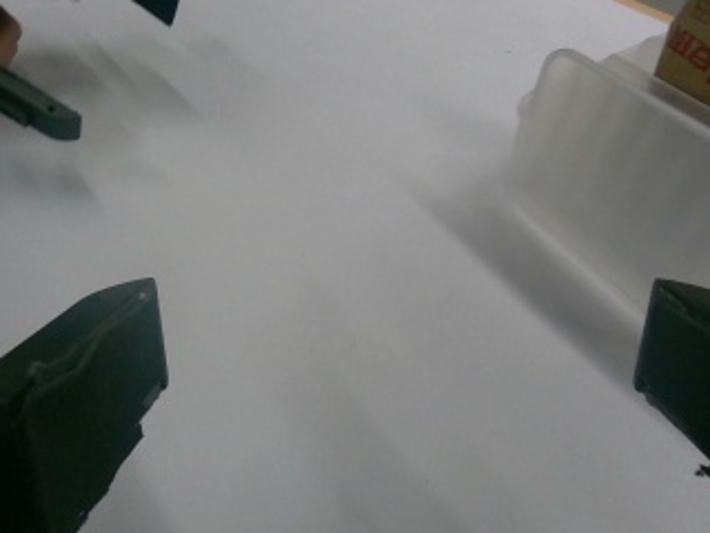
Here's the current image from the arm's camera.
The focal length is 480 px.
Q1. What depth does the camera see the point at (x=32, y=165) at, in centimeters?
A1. 26.6 centimeters

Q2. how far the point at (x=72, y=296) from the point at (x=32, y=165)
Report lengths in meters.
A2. 0.099 meters

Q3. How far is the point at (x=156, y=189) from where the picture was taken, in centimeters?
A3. 25.8 centimeters

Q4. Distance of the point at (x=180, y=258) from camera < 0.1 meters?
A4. no

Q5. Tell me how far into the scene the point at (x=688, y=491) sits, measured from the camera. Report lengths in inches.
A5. 6.9 inches

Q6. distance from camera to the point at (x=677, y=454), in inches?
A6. 7.1 inches

